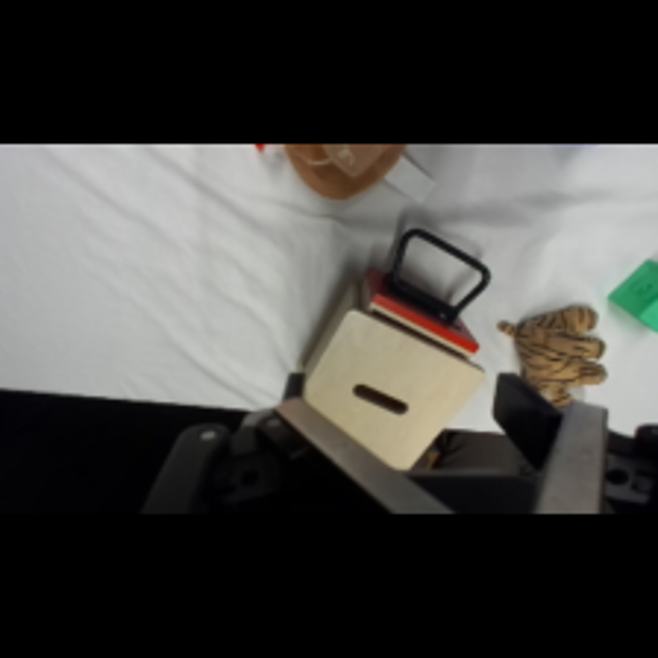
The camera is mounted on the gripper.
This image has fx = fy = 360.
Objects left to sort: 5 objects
Operator: distance from camera to the spot at pixel (315, 327)? [m]
Robot: 0.460
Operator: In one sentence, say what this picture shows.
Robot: A robot gripper's camera looks down at a slotted wooden box and several other objects on a white cloth.
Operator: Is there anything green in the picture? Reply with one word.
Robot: Yes
Operator: So how far away from us is the striped toy at (559, 351) in this picture? [m]
Robot: 0.390
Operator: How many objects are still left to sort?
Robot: There are 5 objects left to sort.
Operator: What depth does the camera see the spot at pixel (515, 274) at? [m]
Robot: 0.415
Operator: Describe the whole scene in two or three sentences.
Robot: A pale wooden box with a slot in its top sits on a white cloth, with a red panel and a black loop handle at one side. A tiger-striped soft item and a green object lie to the right, and a round brown object is at the top. Dark gripper parts reach in along the bottom.
Operator: what is distance between the box at (389, 389) and the striped toy at (559, 351)
[m]
Robot: 0.196
